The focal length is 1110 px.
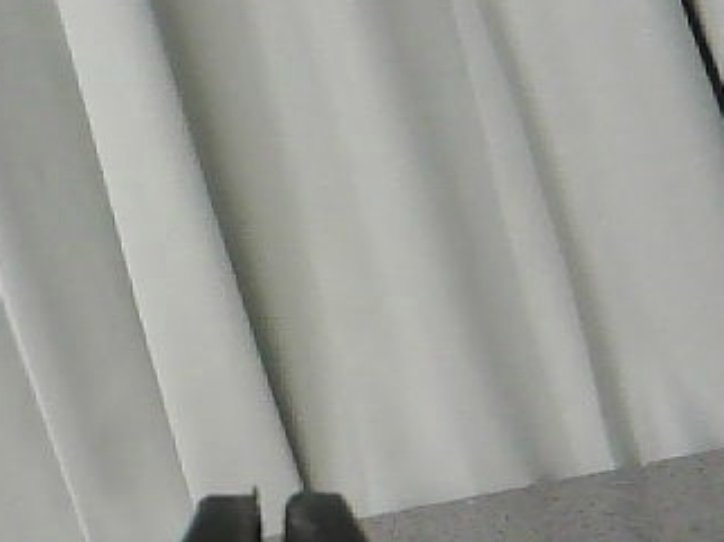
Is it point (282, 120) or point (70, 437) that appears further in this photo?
point (70, 437)

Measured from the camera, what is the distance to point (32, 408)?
882 millimetres

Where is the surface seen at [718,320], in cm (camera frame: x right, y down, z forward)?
(24.9, 3.5, 80.8)

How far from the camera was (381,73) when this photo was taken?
2.582 ft

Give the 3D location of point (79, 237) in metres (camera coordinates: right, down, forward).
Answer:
(-0.215, -0.026, 0.836)

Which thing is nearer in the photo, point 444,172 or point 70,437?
point 444,172

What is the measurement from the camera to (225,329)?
82.4cm

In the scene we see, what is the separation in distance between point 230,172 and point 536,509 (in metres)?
0.328

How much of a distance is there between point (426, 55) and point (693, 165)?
0.196 m

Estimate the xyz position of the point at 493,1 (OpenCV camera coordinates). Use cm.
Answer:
(8.9, -18.4, 77.5)

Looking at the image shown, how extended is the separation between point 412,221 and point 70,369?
0.290m

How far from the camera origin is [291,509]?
110 mm

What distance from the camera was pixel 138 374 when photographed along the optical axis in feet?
2.827

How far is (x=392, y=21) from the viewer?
2.553ft

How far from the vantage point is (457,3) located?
777 mm

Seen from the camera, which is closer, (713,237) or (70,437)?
(713,237)

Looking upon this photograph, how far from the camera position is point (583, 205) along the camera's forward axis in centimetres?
81.1

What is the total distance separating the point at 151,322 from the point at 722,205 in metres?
0.415

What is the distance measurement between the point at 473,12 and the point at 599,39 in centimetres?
8.6

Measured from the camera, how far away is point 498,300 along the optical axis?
0.823 metres

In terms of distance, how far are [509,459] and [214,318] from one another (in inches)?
9.66
